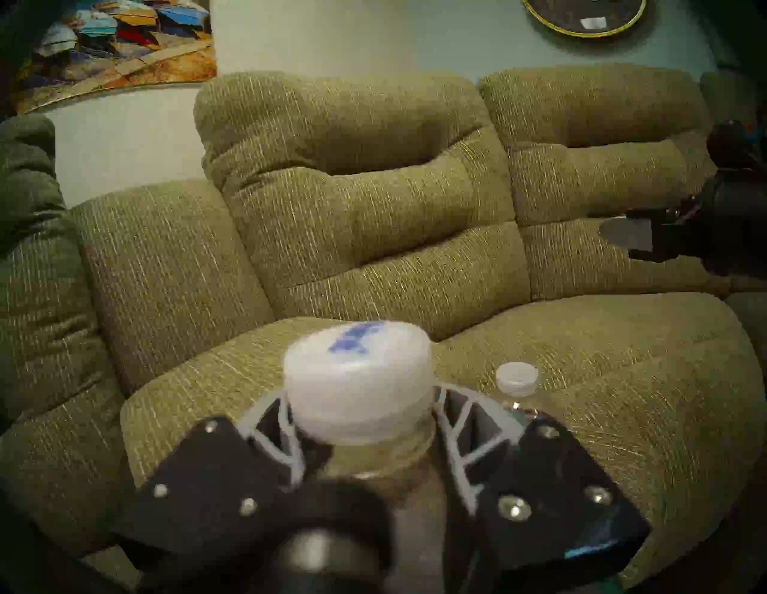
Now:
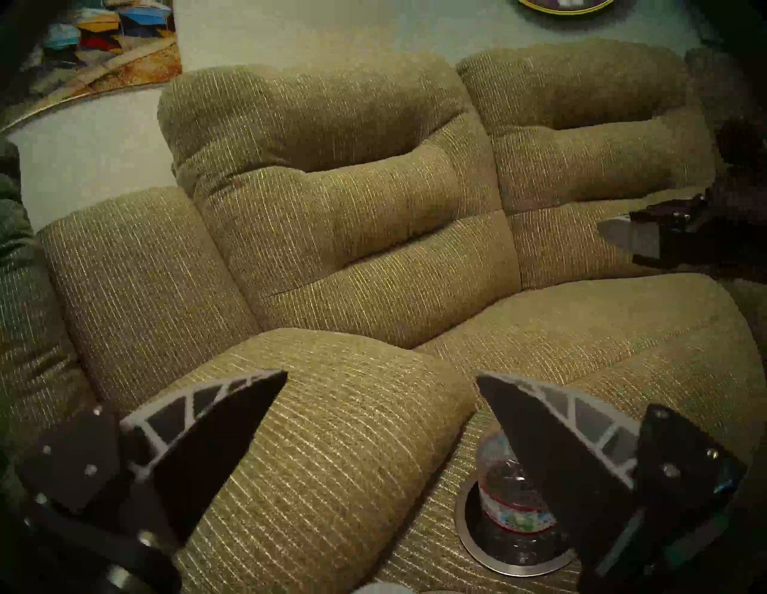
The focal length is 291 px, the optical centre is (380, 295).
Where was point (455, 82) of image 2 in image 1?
[475, 98]
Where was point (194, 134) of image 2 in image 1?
[227, 132]
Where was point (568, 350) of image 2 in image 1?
[572, 354]
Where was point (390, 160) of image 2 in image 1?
[410, 169]
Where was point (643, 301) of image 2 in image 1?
[649, 315]
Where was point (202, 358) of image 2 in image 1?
[220, 339]
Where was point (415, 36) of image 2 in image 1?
[439, 54]
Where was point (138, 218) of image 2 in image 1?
[170, 205]
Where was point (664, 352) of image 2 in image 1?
[665, 360]
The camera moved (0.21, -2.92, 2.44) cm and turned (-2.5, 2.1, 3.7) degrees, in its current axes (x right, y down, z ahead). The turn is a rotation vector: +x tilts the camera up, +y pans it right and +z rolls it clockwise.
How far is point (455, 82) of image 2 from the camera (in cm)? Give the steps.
In image 1: (475, 98)
Lens distortion: too large to triangulate
Depth ≈ 68.8 cm
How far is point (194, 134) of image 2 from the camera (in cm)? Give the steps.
In image 1: (227, 132)
Lens distortion: too large to triangulate
Depth ≈ 46.4 cm
